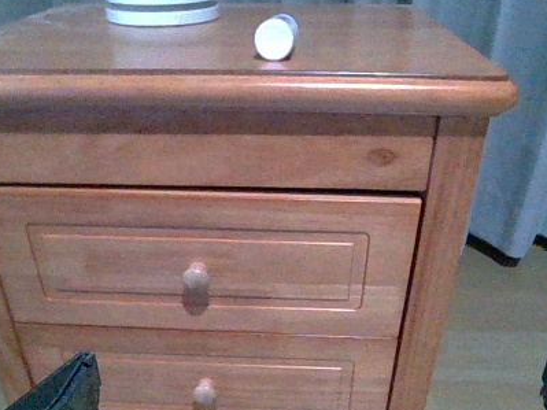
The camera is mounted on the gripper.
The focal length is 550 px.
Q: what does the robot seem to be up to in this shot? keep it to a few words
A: maybe approaching a wooden nightstand
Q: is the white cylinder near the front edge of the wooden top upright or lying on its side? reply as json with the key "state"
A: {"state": "lying on its side"}
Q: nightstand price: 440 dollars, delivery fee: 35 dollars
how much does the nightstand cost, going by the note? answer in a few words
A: 440 dollars
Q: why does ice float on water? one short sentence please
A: ice floats because it's less dense than liquid water.
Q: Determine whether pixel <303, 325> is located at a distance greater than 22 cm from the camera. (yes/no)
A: Yes
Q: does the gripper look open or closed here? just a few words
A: looks open
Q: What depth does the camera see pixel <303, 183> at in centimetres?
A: About 44.0 cm
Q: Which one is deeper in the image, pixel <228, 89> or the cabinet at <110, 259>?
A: The cabinet at <110, 259>
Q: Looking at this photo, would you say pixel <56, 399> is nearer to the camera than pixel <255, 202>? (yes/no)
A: Yes
